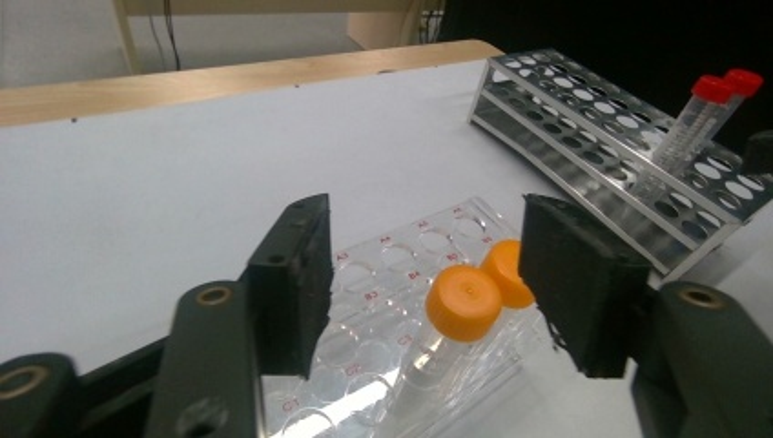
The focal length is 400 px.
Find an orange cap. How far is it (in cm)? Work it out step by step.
Pixel: (462, 305)
Edges: (443, 332), (484, 271)
Apparent size = sqrt((484 - 443)^2 + (332 - 271)^2) = 73 px
Physical size: about 2.2 cm
Distance = focal length * physical size / apparent size = 400 * 2.2 / 73 = 12.1 cm
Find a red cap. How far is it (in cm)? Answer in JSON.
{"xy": [744, 79], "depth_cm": 27.2}
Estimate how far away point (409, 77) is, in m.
0.488
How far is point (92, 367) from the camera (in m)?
0.195
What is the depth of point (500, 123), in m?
0.405
